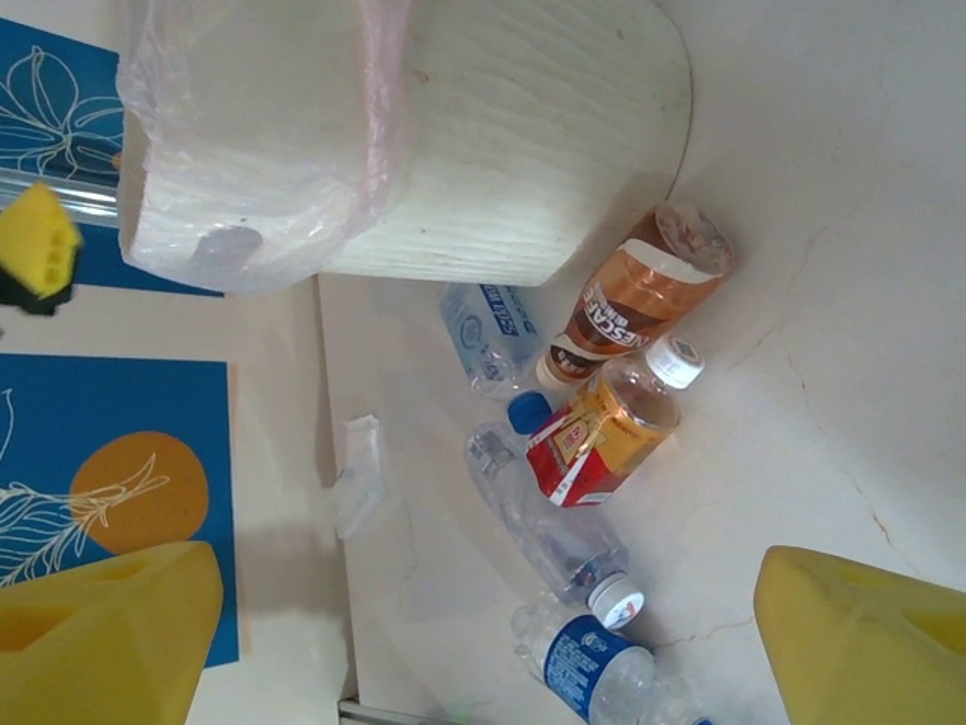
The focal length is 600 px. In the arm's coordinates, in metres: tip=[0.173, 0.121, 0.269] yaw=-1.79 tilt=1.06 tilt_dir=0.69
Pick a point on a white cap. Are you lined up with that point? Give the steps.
White cap: at (675, 361)
Going straight down, the gripper lands: right of the picture
Gap right in the picture ≈ -0.130 m
Gap up in the picture ≈ 0.057 m
Picture right, in the arm's axes = (cos(yaw), sin(yaw)) = (cos(-1.79), sin(-1.79)) = (-0.217, -0.976)
Picture up, in the arm's axes = (-sin(yaw), cos(yaw)) = (0.976, -0.217)
Move = gap right · picture right + gap up · picture up = -0.130 · (-0.217, -0.976) + 0.057 · (0.976, -0.217) = (0.084, 0.115) m
Target = tip + move = (0.173, 0.121) + (0.084, 0.115) = (0.257, 0.236) m
Distance to move = √(0.084² + 0.115²) = 0.142 m
Lined up (within 0.02 m)? 0.142 ≥ 0.02, so no
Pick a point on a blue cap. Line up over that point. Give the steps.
Blue cap: at (529, 411)
Going straight down, the gripper lands: right of the picture
Gap right in the picture ≈ -0.265 m
Gap up in the picture ≈ 0.031 m
Picture right, in the arm's axes = (cos(yaw), sin(yaw)) = (cos(-1.79), sin(-1.79)) = (-0.217, -0.976)
Picture up, in the arm's axes = (-sin(yaw), cos(yaw)) = (0.976, -0.217)
Move = gap right · picture right + gap up · picture up = -0.265 · (-0.217, -0.976) + 0.031 · (0.976, -0.217) = (0.088, 0.252) m
Target = tip + move = (0.173, 0.121) + (0.088, 0.252) = (0.261, 0.373) m
Distance to move = √(0.088² + 0.252²) = 0.267 m
Lined up already (within 0.02 m)? 0.267 ≥ 0.02, so no
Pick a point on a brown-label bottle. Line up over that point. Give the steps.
Brown-label bottle: at (675, 257)
Going straight down, the gripper lands: right of the picture
Gap right in the picture ≈ -0.114 m
Gap up in the picture ≈ 0.110 m
Picture right, in the arm's axes = (cos(yaw), sin(yaw)) = (cos(-1.79), sin(-1.79)) = (-0.217, -0.976)
Picture up, in the arm's axes = (-sin(yaw), cos(yaw)) = (0.976, -0.217)
Move = gap right · picture right + gap up · picture up = -0.114 · (-0.217, -0.976) + 0.110 · (0.976, -0.217) = (0.132, 0.087) m
Target = tip + move = (0.173, 0.121) + (0.132, 0.087) = (0.305, 0.208) m
Distance to move = √(0.132² + 0.087²) = 0.158 m
Lined up already (within 0.02 m)? 0.158 ≥ 0.02, so no
